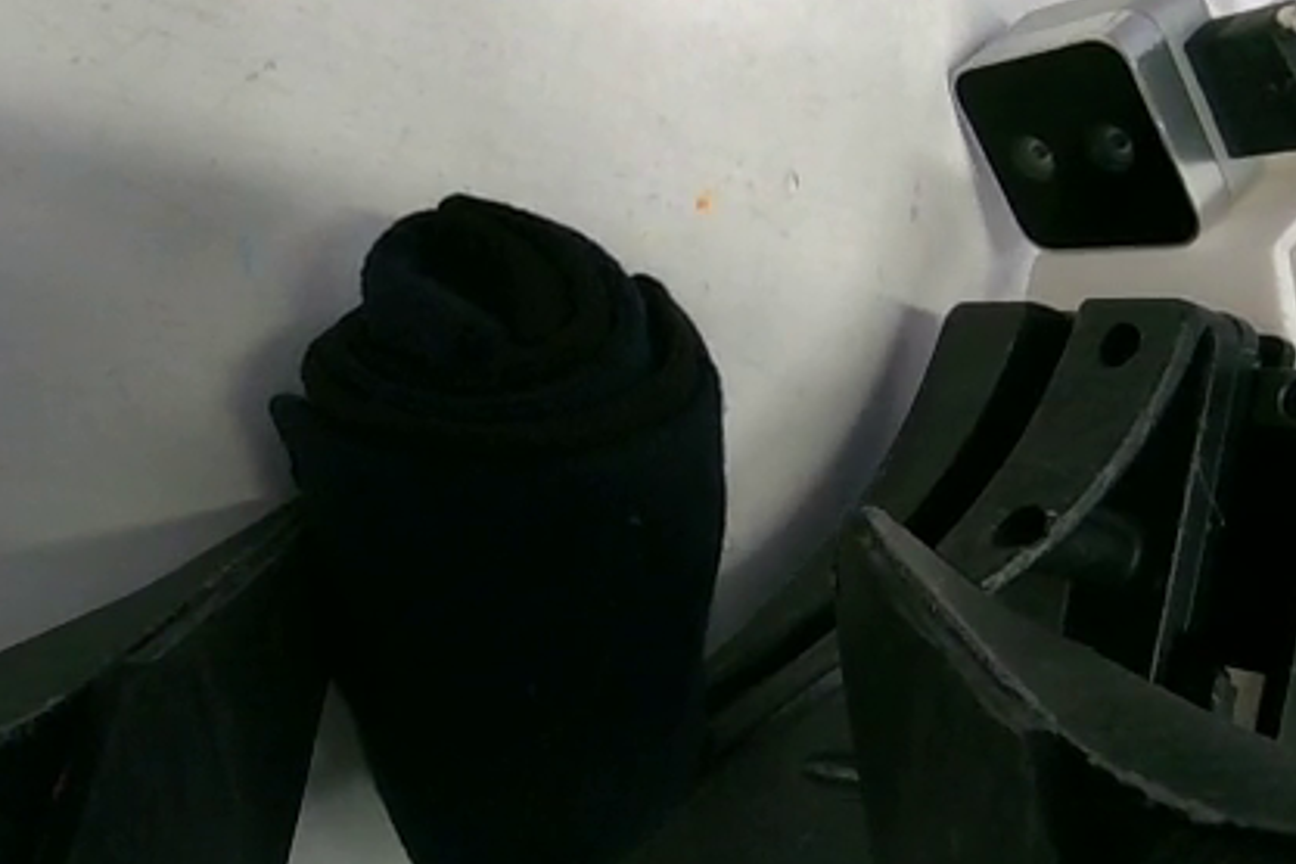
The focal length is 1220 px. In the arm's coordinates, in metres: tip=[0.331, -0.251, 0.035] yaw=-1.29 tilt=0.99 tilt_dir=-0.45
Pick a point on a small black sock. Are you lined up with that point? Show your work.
Small black sock: pixel (501, 430)
Where the gripper would land if it went straight down: (584, 528)
Error right in the picture ≈ -0.020 m
Error up in the picture ≈ 0.017 m
Picture right, in the arm's axes = (cos(yaw), sin(yaw)) = (cos(-1.29), sin(-1.29)) = (0.277, -0.961)
Picture up, in the arm's axes = (-sin(yaw), cos(yaw)) = (0.961, 0.277)
Move = error right · picture right + error up · picture up = -0.020 · (0.277, -0.961) + 0.017 · (0.961, 0.277) = (0.011, 0.024) m
Goal = tip + move = (0.331, -0.251) + (0.011, 0.024) = (0.342, -0.227) m
Length of the move = √(0.011² + 0.024²) = 0.026 m
Lined up (within 0.02 m)? 0.026 ≥ 0.02, so no
